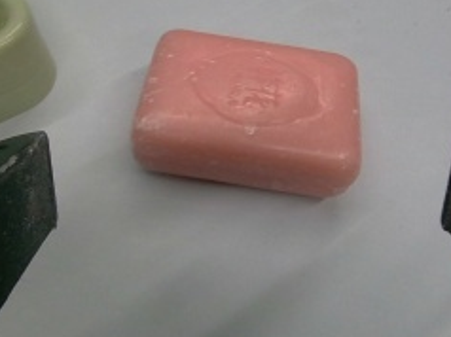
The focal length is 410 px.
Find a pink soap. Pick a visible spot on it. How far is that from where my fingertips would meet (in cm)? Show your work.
Where the fingertips would meet: pixel (241, 152), depth ~ 11.4 cm
Pink soap: pixel (247, 120), depth ~ 13.3 cm
Ahead = object depth - fingertip depth = 13.3 - 11.4 = 1.9 cm
Right of the fingertips ~ 0.3 cm
Down from the fingertips ~ -0.9 cm
Total distance = sqrt(ahead**2 + right**2 + down**2) = sqrt(1.9**2 + 0.3**2 + (-0.9)**2) = 2.1 cm
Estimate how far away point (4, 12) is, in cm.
15.1
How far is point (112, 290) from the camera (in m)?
0.129
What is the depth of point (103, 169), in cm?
15.2
